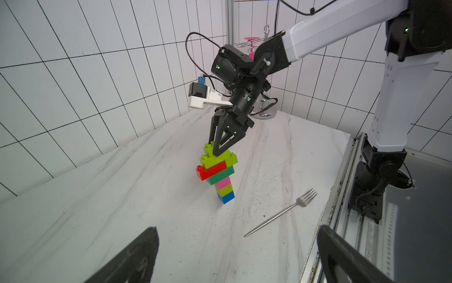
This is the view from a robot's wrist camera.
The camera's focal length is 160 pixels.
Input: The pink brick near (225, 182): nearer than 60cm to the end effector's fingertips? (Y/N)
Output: Y
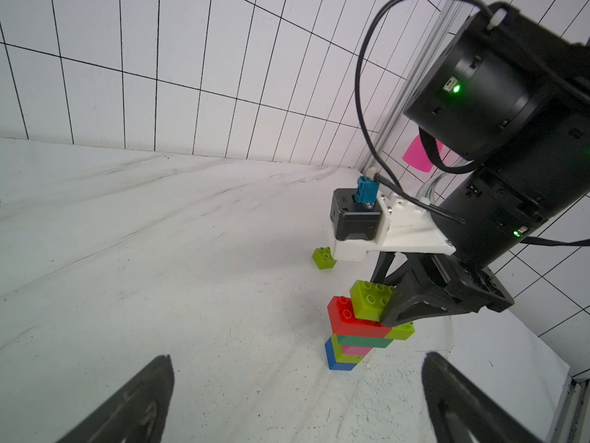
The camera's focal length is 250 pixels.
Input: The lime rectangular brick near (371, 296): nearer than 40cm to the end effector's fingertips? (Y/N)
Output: Y
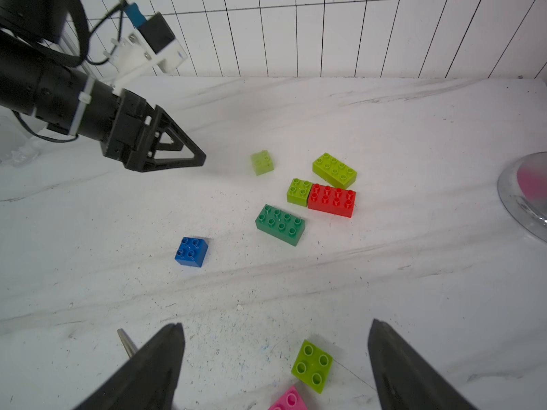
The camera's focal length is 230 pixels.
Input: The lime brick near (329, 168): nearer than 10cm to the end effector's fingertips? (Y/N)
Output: N
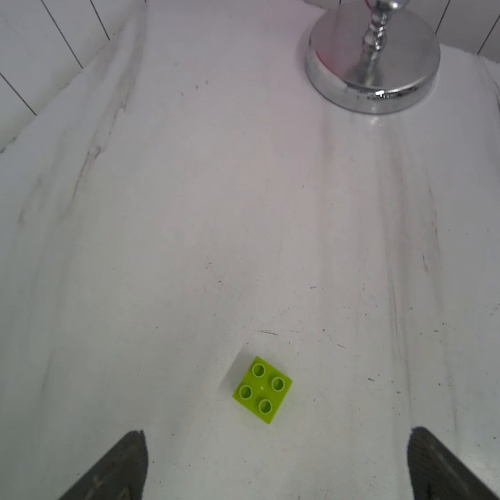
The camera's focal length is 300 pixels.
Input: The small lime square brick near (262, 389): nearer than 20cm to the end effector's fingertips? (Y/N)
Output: Y
